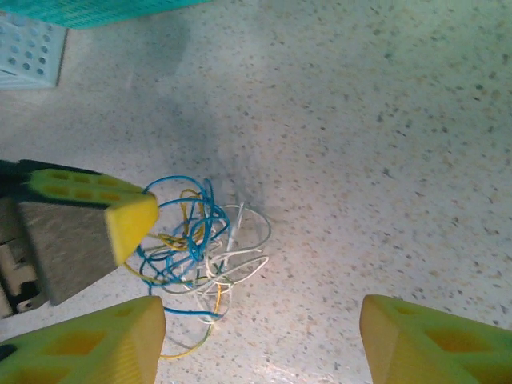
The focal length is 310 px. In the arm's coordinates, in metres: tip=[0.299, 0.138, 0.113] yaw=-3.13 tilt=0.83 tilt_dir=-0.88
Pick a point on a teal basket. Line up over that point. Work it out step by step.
Teal basket: pixel (72, 14)
Spot straight below the gripper: (363, 278)
Offset right in the picture ~ -0.269 m
Offset up in the picture ~ 0.259 m
Picture right, in the arm's axes = (cos(yaw), sin(yaw)) = (cos(-3.13), sin(-3.13)) = (-1.000, -0.012)
Picture up, in the arm's axes = (-sin(yaw), cos(yaw)) = (0.012, -1.000)
Move = offset right * picture right + offset up * picture up = -0.269 * (-1.000, -0.012) + 0.259 * (0.012, -1.000) = (0.272, -0.256) m
New position = tip + move = (0.299, 0.138) + (0.272, -0.256) = (0.571, -0.118) m
Length of the move = sqrt(0.272**2 + (-0.256)**2) = 0.374 m
Already lined up (within 0.02 m)? 0.374 >= 0.02, so no
